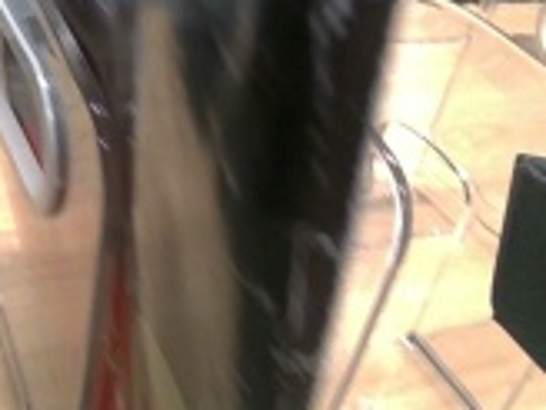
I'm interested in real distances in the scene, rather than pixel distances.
Question: How long would a straight line from the spot at (71,115) to the spot at (51,145) be? Roughly is fine.
Answer: 20 mm.

Question: How long would a straight line from the spot at (88,121) to the spot at (451,318) be? Roughly is fine.
Answer: 236 mm.

Question: How long would a straight line from the spot at (88,98) to the spot at (474,401) be? Roughly is fine.
Answer: 221 mm.

Question: Compare the depth of the spot at (451,318) and the spot at (51,145); which is closer to the camera?
Answer: The spot at (51,145).

